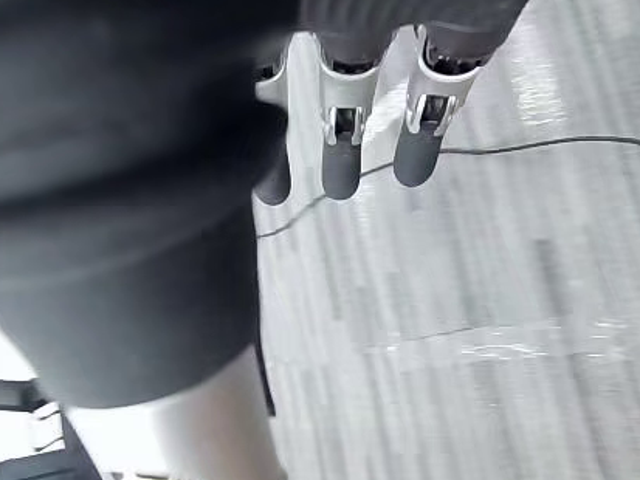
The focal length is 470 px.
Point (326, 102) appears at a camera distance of 151 mm.
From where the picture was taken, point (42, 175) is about 47 mm away.
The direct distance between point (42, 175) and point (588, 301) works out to 766 mm.
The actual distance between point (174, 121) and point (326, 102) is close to 106 mm.
